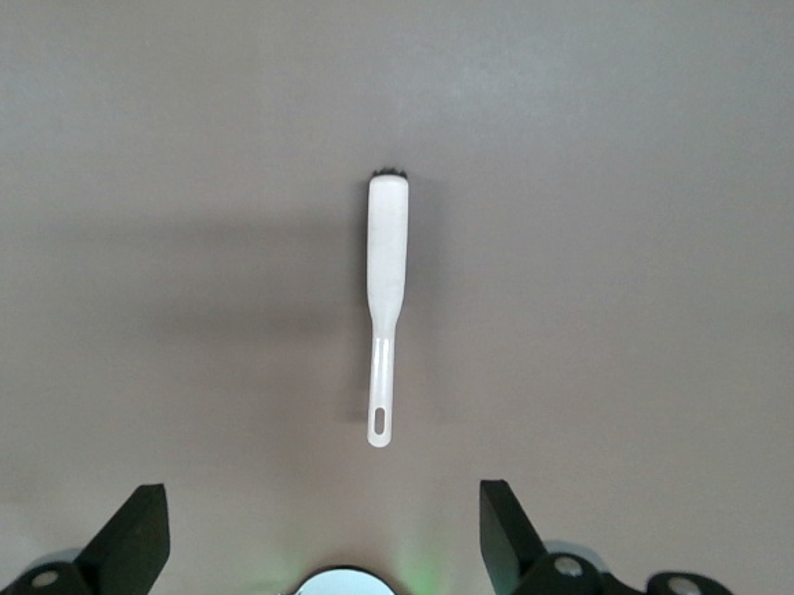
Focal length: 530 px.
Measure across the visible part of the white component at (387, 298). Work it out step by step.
Real size ~ 29.5 cm
Endpoints: (387, 175), (387, 445)
Size in pixels = 445 - 175 = 270 px
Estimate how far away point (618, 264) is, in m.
0.566
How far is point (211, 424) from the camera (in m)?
0.656
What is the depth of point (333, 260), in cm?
58.6
